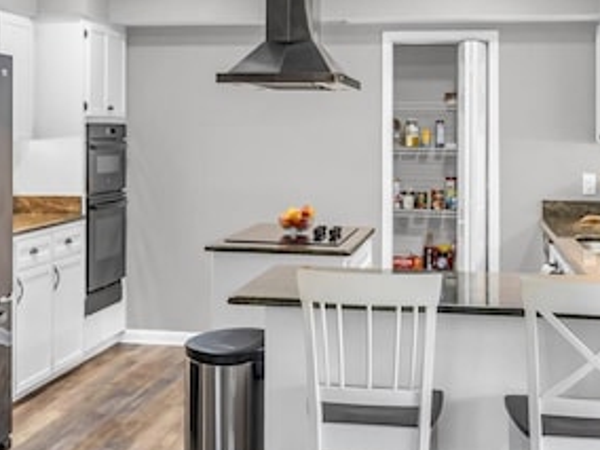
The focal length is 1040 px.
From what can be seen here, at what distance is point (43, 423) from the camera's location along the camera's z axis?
5.17 m

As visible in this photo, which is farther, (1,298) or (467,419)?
(1,298)

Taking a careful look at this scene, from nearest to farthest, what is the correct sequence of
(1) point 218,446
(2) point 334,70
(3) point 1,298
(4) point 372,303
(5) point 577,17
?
(4) point 372,303 → (1) point 218,446 → (3) point 1,298 → (2) point 334,70 → (5) point 577,17

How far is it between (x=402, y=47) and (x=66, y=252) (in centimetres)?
270

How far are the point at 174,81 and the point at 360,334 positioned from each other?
4.11 meters

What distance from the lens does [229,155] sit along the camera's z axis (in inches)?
283

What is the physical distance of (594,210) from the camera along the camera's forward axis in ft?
22.4

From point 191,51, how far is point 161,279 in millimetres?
1595

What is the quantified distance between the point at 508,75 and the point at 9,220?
12.0ft

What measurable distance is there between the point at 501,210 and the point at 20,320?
3.25m

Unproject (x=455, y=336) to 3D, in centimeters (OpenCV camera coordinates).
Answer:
(51, 37, 343)

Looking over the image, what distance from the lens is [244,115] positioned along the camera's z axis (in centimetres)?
718

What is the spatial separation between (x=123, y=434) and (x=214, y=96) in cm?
291

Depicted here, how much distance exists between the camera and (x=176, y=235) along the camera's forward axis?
23.8ft

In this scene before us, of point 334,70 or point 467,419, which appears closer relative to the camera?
point 467,419

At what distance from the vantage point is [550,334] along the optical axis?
3.38 meters

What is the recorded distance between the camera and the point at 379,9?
666 cm

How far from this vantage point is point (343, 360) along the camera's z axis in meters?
3.21

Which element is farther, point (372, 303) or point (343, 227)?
point (343, 227)

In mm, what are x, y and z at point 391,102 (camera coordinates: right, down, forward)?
(614, -820, 7099)

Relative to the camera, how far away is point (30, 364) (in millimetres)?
5605

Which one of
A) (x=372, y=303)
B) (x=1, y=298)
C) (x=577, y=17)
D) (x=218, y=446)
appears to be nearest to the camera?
(x=372, y=303)

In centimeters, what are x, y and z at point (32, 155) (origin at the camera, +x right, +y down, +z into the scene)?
(-167, -43, 644)
